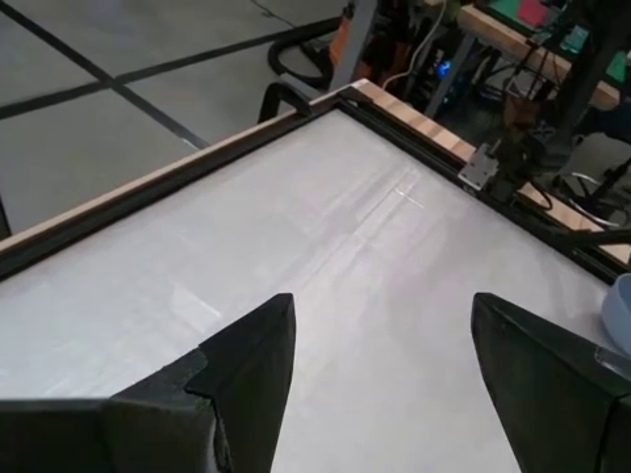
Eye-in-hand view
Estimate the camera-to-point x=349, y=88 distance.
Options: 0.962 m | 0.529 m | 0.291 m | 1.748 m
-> 0.962 m
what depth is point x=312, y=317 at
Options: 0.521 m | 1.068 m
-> 0.521 m
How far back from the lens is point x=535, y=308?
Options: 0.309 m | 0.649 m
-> 0.649 m
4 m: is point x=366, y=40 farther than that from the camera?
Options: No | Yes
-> No
